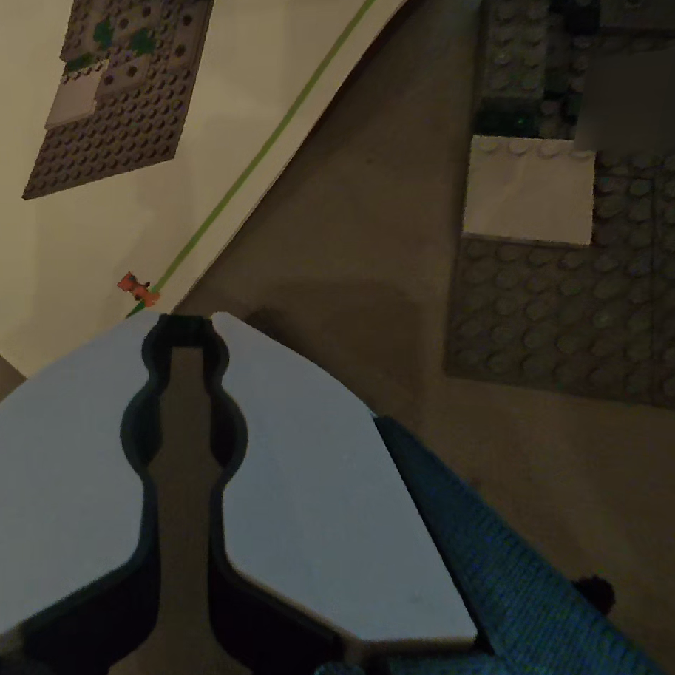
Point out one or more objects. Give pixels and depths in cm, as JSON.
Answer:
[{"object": "white tile", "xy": [531, 200], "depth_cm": 18.7}, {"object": "instruction booklet", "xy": [20, 81], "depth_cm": 19.2}]

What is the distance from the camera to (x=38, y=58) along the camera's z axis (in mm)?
194

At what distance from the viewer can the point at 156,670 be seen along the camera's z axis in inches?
5.59

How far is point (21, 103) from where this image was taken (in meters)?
0.190

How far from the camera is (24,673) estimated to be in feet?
0.169

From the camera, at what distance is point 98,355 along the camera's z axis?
0.330 ft

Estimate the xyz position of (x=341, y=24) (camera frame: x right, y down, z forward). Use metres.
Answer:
(-0.003, -0.094, 0.189)

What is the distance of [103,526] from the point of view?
0.069m

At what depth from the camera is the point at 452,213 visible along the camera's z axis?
0.191 m

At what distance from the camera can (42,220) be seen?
0.586 feet
